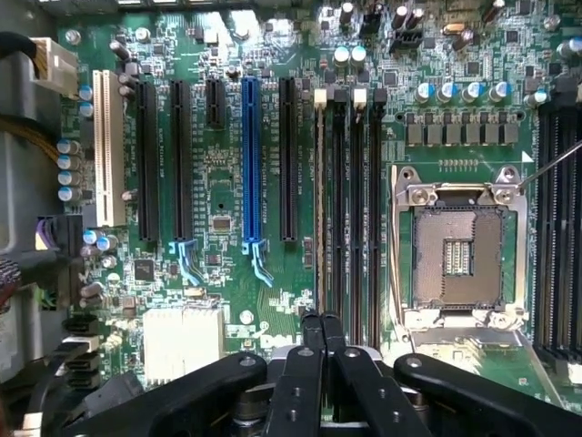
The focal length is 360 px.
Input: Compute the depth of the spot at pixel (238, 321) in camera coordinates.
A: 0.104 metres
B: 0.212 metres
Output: B
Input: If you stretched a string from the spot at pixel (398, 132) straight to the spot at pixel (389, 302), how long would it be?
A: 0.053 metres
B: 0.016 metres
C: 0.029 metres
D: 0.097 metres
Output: D
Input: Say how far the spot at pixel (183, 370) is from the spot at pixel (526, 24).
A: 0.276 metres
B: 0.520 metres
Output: A
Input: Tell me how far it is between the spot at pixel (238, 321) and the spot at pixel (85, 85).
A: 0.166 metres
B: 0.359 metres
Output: A
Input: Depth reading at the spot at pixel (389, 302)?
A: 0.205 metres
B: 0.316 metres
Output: A
